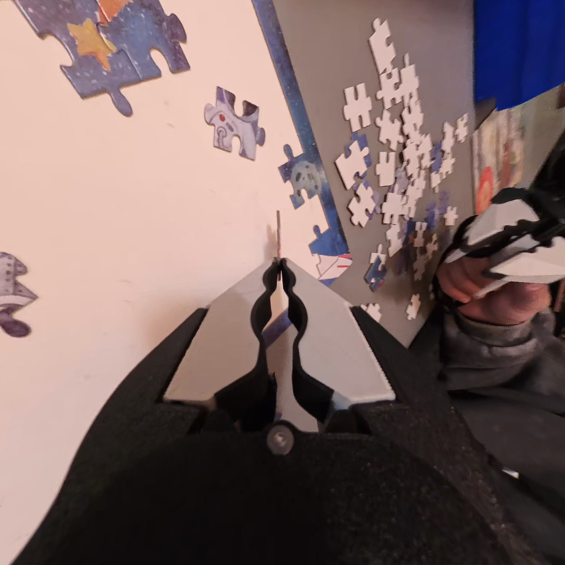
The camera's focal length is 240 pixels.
The surface at <42, 24> lies at roughly 0.09 meters from the camera.
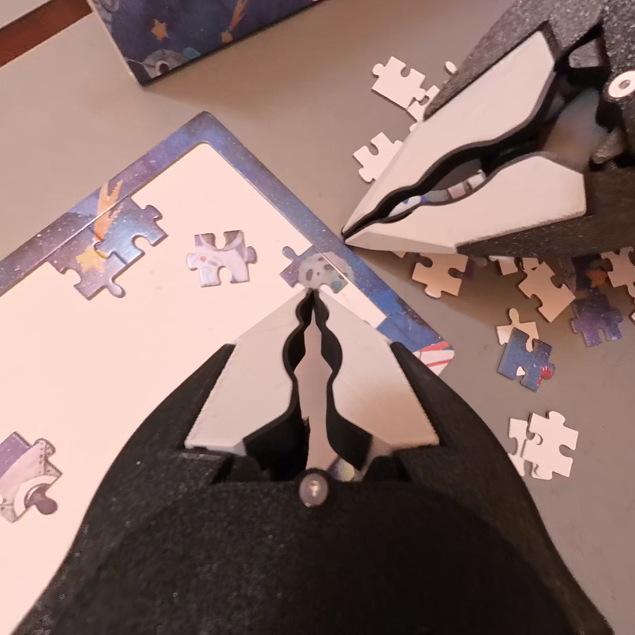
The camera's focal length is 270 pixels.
The surface at <570, 230> lies at roughly 0.09 meters from the camera.
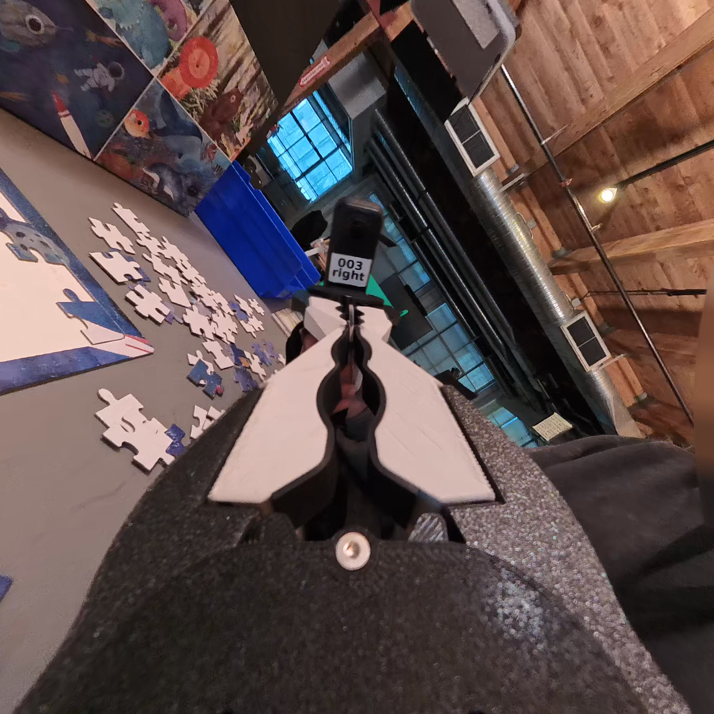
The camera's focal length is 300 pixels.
The surface at <614, 159> lies at roughly 2.70 meters from the camera.
